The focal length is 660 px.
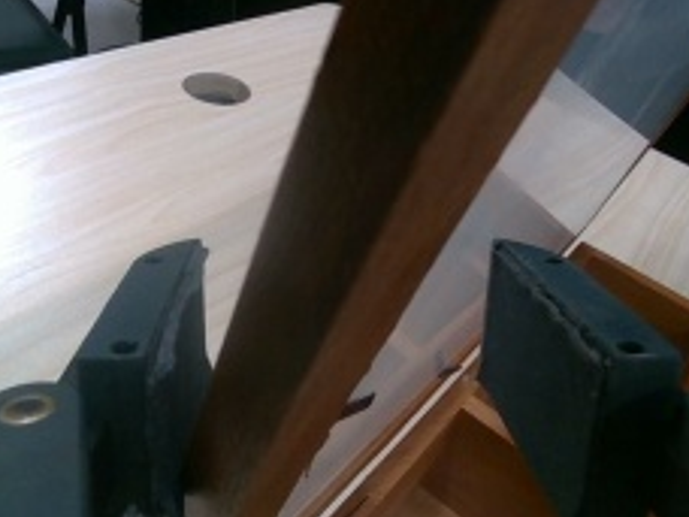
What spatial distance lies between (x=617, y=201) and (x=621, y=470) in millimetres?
438

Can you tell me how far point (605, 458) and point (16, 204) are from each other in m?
0.315

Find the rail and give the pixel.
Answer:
[394, 176]

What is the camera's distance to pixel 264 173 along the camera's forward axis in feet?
1.273

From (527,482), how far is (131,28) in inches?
68.73

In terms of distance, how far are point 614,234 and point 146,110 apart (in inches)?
12.22

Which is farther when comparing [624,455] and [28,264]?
[28,264]

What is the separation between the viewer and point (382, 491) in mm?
188

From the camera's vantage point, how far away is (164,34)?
4.954 feet

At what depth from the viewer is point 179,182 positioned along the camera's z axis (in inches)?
14.18

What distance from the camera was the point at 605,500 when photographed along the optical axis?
0.220ft

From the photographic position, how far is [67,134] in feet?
1.214

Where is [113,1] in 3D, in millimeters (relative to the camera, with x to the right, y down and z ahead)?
(-654, -728, 1779)

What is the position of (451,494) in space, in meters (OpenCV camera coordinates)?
(0.038, 0.085, 0.243)

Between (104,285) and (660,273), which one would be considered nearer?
(104,285)

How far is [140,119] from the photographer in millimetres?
403

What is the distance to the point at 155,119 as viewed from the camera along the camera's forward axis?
0.408 meters

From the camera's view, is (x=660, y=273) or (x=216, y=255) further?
(x=660, y=273)
